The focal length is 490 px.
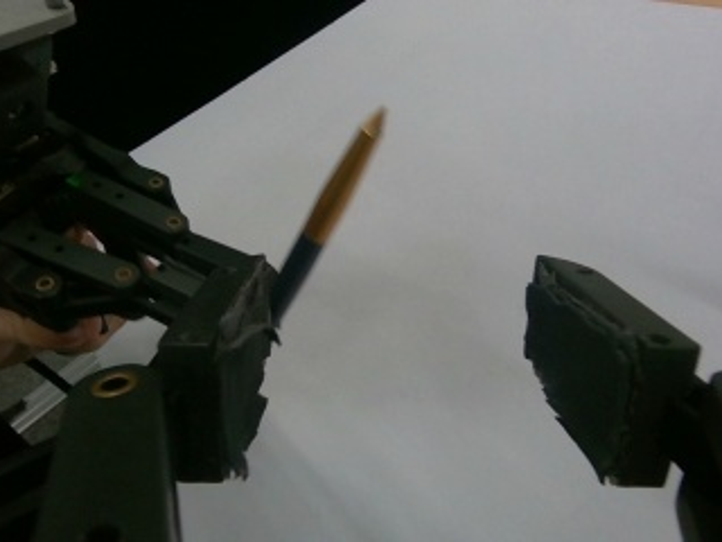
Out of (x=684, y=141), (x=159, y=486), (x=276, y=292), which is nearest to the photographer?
(x=159, y=486)

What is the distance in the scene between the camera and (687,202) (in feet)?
0.879

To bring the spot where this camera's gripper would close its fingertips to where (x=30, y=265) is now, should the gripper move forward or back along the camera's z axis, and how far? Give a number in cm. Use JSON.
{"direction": "forward", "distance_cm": 3.4}

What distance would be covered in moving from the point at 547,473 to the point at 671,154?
206 millimetres

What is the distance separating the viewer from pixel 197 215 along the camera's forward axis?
38.6 cm

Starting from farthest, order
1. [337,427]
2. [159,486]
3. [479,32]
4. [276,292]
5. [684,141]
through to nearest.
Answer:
[479,32] → [684,141] → [337,427] → [276,292] → [159,486]

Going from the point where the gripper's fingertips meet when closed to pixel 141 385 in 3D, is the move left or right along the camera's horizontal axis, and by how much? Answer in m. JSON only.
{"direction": "left", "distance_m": 0.037}

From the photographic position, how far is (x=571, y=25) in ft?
1.346

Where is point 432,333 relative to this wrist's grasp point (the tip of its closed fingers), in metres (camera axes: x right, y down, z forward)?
(0.030, 0.026, 0.148)

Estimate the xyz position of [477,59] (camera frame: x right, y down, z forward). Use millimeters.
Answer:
(99, -180, 419)

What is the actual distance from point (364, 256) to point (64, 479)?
263 millimetres

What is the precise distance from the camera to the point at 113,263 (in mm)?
152

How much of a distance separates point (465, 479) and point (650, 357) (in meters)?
0.161

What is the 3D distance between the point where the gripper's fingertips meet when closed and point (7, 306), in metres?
0.125

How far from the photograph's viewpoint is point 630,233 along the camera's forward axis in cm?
26.5

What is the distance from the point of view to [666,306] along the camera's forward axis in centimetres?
23.4

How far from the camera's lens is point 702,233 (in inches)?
9.94

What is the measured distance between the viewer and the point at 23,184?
16.3 cm

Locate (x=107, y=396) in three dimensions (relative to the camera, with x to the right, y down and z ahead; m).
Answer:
(-0.034, 0.017, 0.064)

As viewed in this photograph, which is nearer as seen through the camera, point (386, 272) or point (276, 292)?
point (276, 292)

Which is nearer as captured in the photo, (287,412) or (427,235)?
(287,412)

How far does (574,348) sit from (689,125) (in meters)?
0.293

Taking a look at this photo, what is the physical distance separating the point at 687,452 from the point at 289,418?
0.208 meters

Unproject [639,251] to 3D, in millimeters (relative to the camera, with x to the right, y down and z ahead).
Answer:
(145, -10, 256)

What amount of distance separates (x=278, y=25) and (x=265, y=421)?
895 millimetres

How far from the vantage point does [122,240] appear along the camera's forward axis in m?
0.180

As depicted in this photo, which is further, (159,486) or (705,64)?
(705,64)
